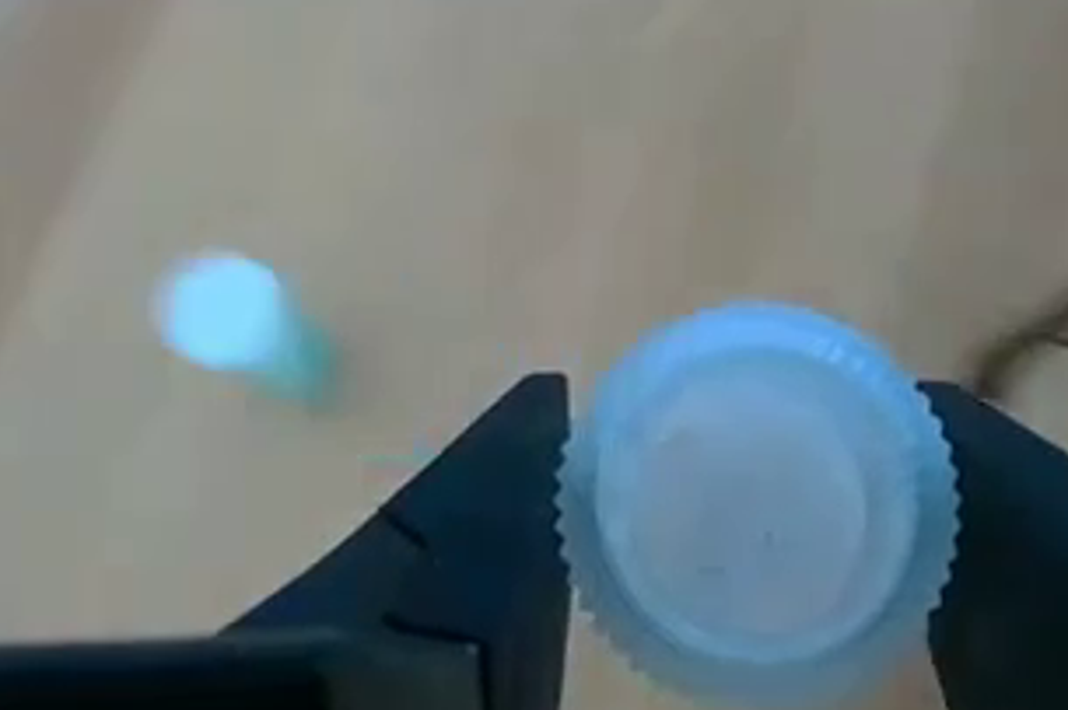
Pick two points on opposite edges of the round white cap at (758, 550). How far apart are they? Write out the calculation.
True size: about 3.3 cm
Edges: (758, 306), (758, 704)
Size in the image = 704 - 306 = 398 px
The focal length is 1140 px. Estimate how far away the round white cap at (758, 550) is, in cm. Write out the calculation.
Distance from the camera = focal length * true size / size in the image = 1140 * 3.3 / 398 = 9.5 cm
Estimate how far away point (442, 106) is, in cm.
34.2
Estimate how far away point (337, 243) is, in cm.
32.8
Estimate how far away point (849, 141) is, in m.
0.342
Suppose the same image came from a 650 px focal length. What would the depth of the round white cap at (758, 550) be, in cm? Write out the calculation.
Distance from the camera = focal length * true size / size in the image = 650 * 3.3 / 398 = 5.4 cm
